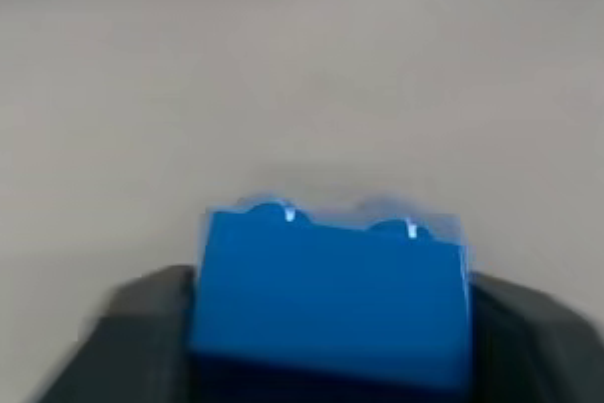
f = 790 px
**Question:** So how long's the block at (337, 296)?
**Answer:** 3.1 centimeters

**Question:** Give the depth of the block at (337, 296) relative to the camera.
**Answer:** 9.0 centimeters

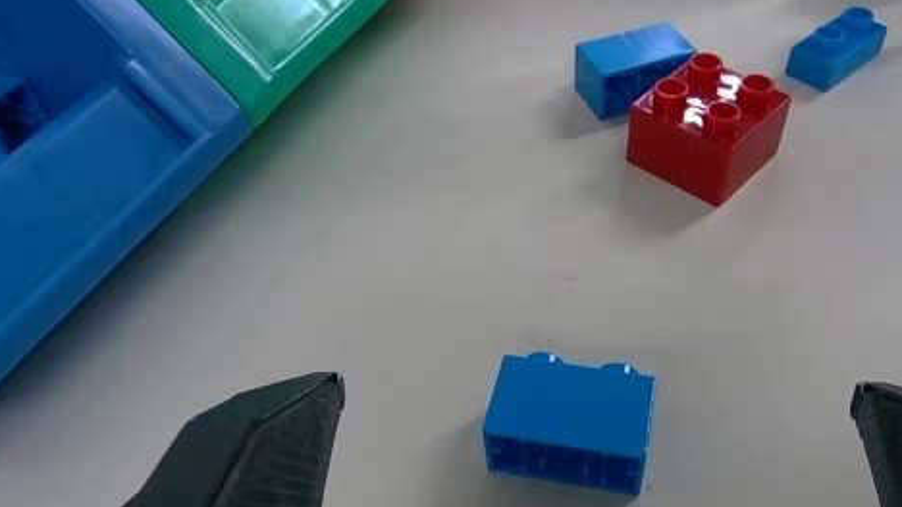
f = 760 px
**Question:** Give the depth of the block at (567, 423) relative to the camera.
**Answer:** 14.7 centimeters

